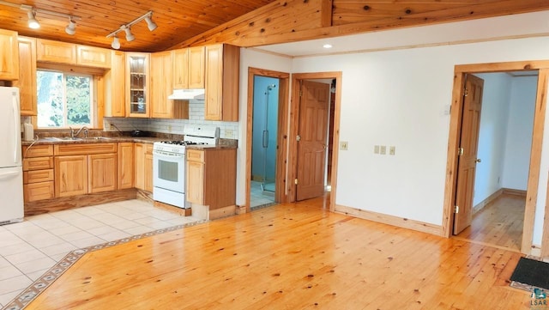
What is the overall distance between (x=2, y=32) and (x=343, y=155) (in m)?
4.69

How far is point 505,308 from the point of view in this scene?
2.97m

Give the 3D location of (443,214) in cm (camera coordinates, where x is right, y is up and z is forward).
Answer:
(209, -73, 474)

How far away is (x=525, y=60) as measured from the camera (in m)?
4.09

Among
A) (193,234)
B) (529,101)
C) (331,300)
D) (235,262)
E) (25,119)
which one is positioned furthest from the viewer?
(529,101)

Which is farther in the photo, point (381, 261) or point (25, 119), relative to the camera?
point (25, 119)

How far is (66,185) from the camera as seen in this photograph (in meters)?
5.42

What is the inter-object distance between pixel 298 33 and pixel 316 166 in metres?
2.73

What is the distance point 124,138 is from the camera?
20.6ft

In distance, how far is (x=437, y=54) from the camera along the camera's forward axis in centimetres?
469

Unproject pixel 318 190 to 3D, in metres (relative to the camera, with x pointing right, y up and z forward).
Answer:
(0.78, -0.62, 6.80)

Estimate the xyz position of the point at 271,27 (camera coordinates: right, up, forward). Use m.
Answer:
(-0.04, 1.58, 4.77)

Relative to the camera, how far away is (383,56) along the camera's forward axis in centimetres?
516

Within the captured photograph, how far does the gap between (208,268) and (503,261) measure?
301 cm

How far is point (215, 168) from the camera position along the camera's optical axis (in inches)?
205

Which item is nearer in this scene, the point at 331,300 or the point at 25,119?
the point at 331,300

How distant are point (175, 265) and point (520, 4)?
3700 millimetres

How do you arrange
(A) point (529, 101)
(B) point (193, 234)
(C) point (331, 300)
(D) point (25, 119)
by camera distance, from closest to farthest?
(C) point (331, 300) < (B) point (193, 234) < (D) point (25, 119) < (A) point (529, 101)

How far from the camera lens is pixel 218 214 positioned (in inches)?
208

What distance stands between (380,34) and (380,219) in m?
2.47

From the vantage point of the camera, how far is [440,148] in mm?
4730

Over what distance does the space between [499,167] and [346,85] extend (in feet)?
13.1

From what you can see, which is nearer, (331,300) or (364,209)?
(331,300)
